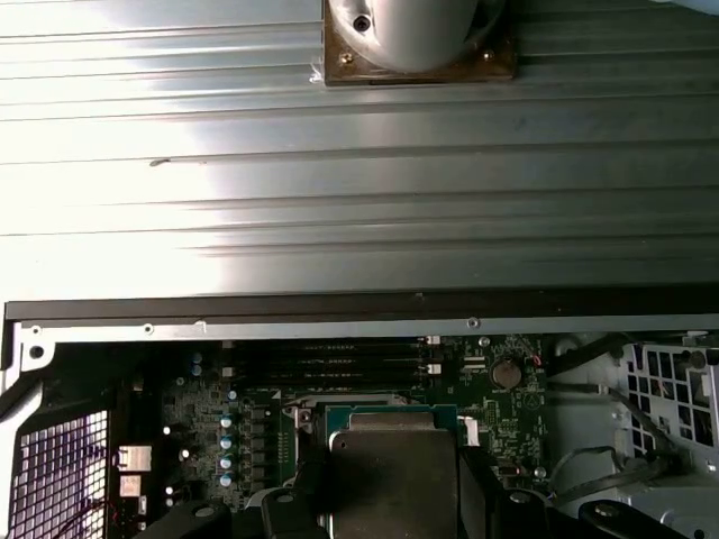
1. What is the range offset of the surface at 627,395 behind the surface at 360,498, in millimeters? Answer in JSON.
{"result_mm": 188}
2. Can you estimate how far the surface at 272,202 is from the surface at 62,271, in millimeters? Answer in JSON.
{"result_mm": 191}
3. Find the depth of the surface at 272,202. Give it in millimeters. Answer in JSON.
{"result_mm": 376}
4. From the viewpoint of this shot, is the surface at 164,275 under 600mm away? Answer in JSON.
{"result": true}
